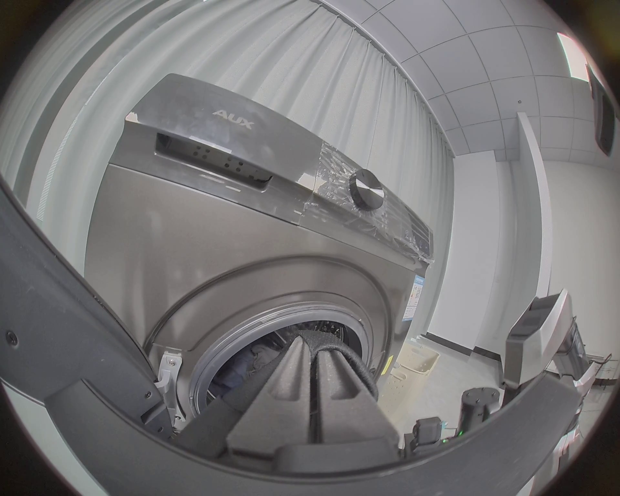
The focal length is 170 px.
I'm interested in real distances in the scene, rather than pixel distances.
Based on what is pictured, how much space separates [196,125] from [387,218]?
0.931 feet

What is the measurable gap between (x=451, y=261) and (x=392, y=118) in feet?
6.231

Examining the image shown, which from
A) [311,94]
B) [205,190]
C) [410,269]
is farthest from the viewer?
[311,94]

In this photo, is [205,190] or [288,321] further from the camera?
[288,321]

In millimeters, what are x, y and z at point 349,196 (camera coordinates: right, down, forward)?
(52, -67, 212)

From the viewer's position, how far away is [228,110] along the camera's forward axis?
13.3 centimetres

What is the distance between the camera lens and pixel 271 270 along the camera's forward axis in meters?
0.187

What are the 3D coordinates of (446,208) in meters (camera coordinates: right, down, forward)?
(1.789, -0.501, 1.796)

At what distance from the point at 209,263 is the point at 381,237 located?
0.241 metres

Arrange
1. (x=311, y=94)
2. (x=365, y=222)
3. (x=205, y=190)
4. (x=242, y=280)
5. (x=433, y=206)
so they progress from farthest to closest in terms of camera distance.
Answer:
(x=433, y=206), (x=311, y=94), (x=365, y=222), (x=242, y=280), (x=205, y=190)

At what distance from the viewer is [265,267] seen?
182mm

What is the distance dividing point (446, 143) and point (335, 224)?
3.160m

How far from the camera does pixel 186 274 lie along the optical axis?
13.7 cm

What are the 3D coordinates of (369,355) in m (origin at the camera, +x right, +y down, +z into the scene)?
(0.127, 0.232, 0.306)

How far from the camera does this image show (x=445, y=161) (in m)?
1.818

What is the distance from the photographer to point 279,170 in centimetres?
16.0

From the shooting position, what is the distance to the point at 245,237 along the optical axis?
0.528ft

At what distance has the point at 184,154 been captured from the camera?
12.3 cm

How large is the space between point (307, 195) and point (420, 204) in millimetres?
1621

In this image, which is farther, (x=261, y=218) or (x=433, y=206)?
(x=433, y=206)

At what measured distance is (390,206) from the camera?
269 millimetres

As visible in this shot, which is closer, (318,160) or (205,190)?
(205,190)

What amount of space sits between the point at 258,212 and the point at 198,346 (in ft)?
0.549
